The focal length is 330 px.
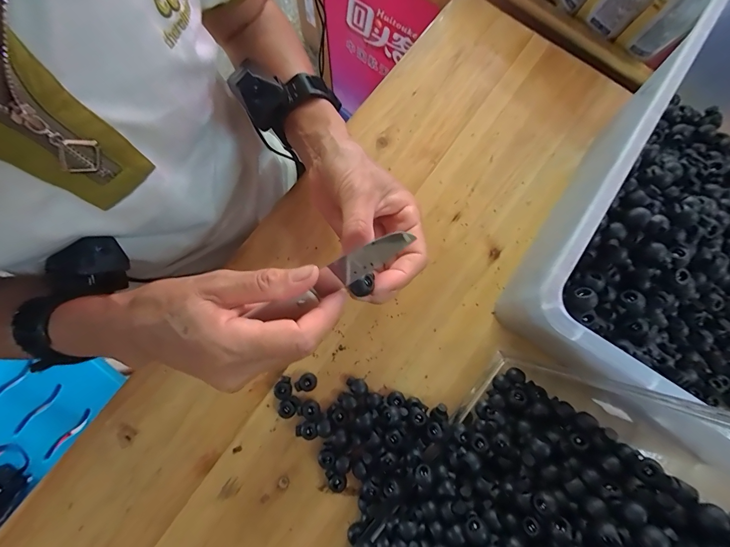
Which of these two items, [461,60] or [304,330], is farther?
[461,60]

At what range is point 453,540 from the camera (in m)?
0.239

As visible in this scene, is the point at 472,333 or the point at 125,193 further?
the point at 472,333

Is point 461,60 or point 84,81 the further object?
point 461,60

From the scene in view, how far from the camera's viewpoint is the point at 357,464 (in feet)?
0.928

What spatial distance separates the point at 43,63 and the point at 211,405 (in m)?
0.258

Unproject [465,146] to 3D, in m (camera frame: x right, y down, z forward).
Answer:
(0.107, -0.135, 0.357)

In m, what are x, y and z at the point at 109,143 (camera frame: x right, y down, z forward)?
(-0.151, -0.077, 0.197)

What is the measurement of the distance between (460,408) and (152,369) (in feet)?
0.922

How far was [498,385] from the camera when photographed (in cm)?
28.7

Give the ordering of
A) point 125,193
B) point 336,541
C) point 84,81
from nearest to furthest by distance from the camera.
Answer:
point 84,81 → point 125,193 → point 336,541

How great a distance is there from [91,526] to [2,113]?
0.315 meters

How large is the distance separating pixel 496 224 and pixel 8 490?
836mm

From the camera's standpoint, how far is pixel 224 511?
0.281 metres

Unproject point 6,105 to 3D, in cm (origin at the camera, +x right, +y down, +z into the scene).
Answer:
(-16.5, -7.7, 15.4)

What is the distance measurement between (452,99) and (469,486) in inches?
14.57

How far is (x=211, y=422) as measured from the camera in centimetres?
29.3

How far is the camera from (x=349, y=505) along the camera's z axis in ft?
0.947

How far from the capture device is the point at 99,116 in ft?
0.618

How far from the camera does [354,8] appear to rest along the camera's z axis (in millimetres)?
585

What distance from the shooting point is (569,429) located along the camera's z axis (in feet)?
0.825

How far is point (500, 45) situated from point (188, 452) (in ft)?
1.716

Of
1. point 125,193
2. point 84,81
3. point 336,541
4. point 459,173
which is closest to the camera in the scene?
point 84,81
